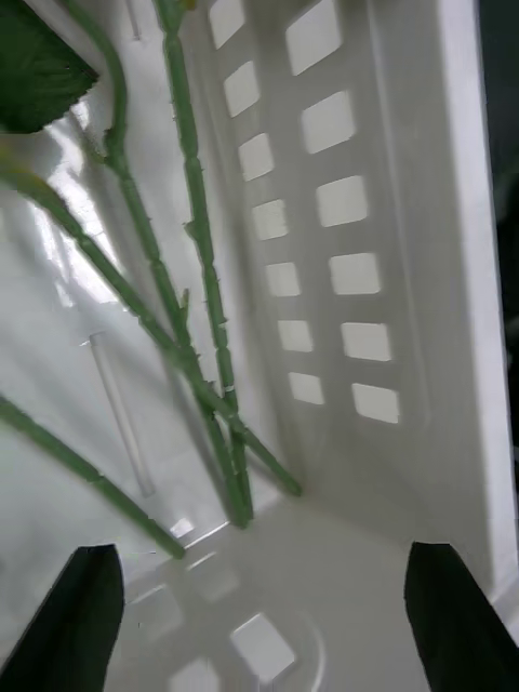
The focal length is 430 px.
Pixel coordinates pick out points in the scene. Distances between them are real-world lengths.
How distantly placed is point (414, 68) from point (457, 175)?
0.030m

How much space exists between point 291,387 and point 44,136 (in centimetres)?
14.0

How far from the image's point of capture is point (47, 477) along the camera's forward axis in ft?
0.523

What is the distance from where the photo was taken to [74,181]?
0.155 meters

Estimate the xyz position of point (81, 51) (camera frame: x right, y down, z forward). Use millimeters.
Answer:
(-62, -107, 152)

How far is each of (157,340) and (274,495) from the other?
10.1 cm

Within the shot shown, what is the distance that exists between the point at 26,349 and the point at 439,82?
153 millimetres

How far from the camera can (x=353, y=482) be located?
186mm

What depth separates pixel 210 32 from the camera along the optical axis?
0.163 m

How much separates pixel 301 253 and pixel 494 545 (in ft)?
0.406

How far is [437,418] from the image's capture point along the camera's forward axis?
14.2 centimetres

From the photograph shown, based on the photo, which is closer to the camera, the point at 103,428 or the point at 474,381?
the point at 474,381

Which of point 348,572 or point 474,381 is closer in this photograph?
point 474,381

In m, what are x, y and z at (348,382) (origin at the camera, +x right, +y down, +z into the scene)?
(0.037, 0.014, 0.168)

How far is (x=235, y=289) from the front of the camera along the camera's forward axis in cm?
19.3

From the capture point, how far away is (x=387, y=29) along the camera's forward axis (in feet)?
0.368

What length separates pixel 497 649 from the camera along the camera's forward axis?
73 millimetres

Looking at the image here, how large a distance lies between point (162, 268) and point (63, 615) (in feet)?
0.412

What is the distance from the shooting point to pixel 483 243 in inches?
4.68

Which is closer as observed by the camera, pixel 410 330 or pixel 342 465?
pixel 410 330

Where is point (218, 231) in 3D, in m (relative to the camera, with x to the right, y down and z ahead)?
(-0.015, -0.051, 0.186)
